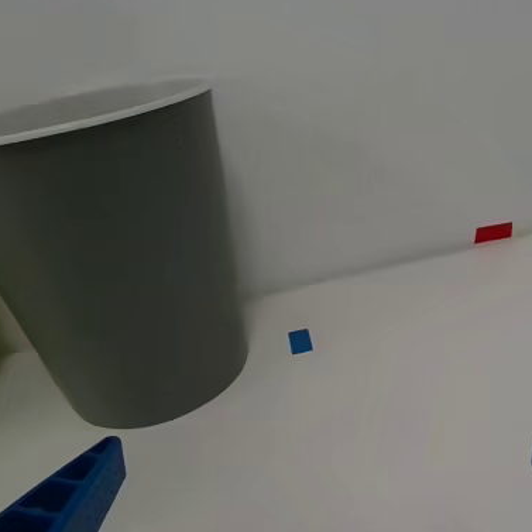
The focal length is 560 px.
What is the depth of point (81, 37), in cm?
45.2
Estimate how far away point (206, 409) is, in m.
0.434
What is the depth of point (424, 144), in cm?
56.0
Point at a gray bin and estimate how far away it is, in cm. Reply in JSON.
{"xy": [127, 257], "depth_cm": 35.6}
